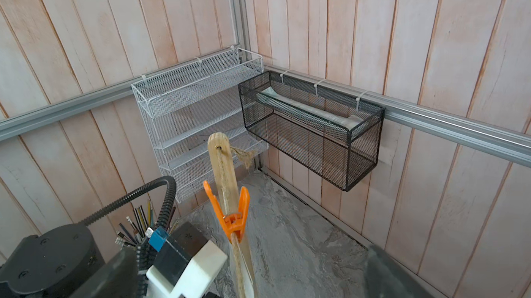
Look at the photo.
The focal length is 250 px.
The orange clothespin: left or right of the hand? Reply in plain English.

Easy: left.

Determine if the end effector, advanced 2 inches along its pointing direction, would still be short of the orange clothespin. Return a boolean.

True

